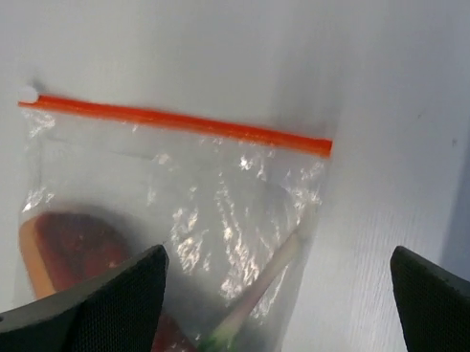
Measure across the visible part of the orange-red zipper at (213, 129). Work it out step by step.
Actual size ~ 26.7 cm
Edge pixels: (37, 99), (330, 149)
Size in pixels = sqrt((330 - 37)**2 + (149 - 99)**2) = 297 px
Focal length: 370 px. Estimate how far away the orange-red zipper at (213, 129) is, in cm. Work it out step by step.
Distance = focal length * actual size / size in pixels = 370 * 26.7 / 297 = 33.3 cm
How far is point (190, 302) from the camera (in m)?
0.346
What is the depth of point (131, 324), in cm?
10.3
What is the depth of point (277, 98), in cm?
32.6
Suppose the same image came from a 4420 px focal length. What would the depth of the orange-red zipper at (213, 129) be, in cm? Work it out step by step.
Distance = focal length * actual size / size in pixels = 4420 * 26.7 / 297 = 397.4 cm
